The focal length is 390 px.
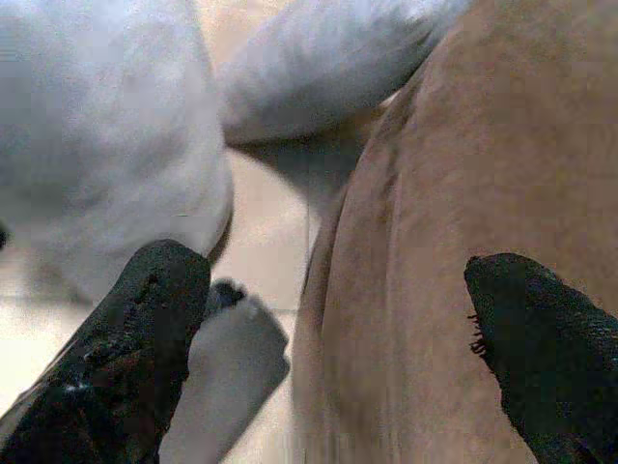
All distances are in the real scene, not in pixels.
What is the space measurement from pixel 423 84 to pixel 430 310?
167mm

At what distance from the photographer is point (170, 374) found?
75 mm

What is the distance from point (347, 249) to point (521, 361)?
24.3 centimetres

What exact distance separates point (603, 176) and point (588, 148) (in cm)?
2.0

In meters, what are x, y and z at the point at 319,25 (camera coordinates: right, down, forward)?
(0.008, -0.193, 0.376)

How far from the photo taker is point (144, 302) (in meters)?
0.07

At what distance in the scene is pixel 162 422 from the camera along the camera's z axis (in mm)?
72

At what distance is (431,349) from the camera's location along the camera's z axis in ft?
0.65

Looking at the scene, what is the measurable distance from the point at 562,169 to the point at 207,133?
296 mm

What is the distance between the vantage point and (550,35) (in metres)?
0.28

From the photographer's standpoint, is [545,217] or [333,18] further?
[333,18]

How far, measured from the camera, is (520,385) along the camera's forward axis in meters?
0.08

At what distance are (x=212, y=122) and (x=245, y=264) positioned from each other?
250 mm

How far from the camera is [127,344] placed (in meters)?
0.06

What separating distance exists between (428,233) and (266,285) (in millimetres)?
400

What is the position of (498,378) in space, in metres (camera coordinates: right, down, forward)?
(0.042, 0.034, 0.089)

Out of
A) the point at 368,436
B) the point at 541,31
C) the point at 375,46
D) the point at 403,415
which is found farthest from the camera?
the point at 375,46

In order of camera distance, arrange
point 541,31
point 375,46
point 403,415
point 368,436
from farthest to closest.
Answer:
point 375,46 > point 541,31 > point 368,436 > point 403,415

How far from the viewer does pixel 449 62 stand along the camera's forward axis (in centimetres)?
28.1

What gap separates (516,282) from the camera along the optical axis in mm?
84

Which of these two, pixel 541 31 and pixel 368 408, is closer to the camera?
pixel 368 408

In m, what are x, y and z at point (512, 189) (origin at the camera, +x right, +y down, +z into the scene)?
(0.112, -0.021, 0.220)
